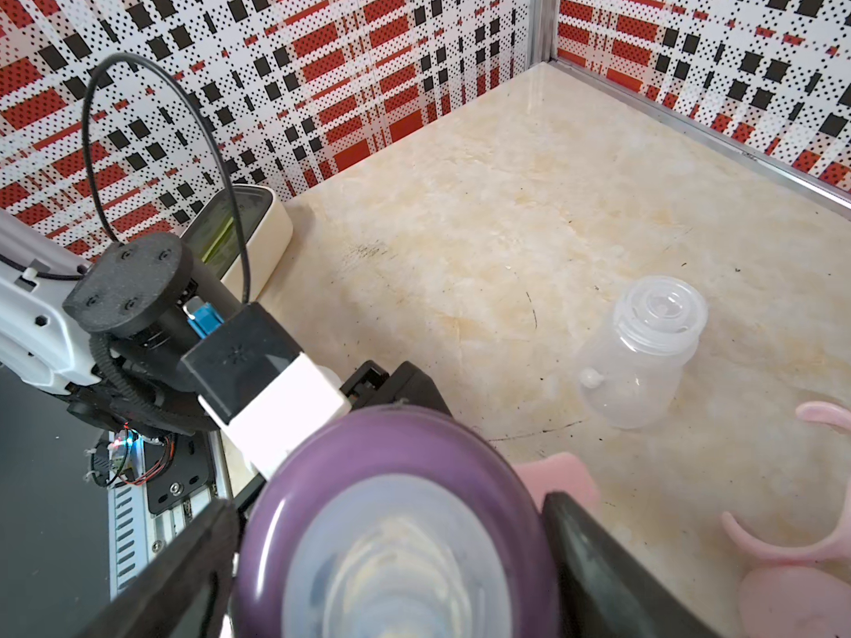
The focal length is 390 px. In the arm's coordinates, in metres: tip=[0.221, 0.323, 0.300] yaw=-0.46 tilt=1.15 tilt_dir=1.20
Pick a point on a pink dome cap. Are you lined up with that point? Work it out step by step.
Pink dome cap: at (811, 616)
Going straight down, the gripper lands at: (386, 530)
Gap right in the picture ~ 0.222 m
Gap up in the picture ~ -0.005 m
Picture right, in the arm's axes = (cos(yaw), sin(yaw)) = (cos(-0.46), sin(-0.46)) = (0.896, -0.444)
Picture up, in the arm's axes = (-sin(yaw), cos(yaw)) = (0.444, 0.896)
Move = gap right * picture right + gap up * picture up = 0.222 * (0.896, -0.444) + (-0.005) * (0.444, 0.896) = (0.197, -0.103) m
Target = tip + move = (0.221, 0.323) + (0.197, -0.103) = (0.418, 0.220) m
Length of the move = sqrt(0.197**2 + (-0.103)**2) = 0.222 m
Lined up (within 0.02 m)? 0.222 >= 0.02, so no
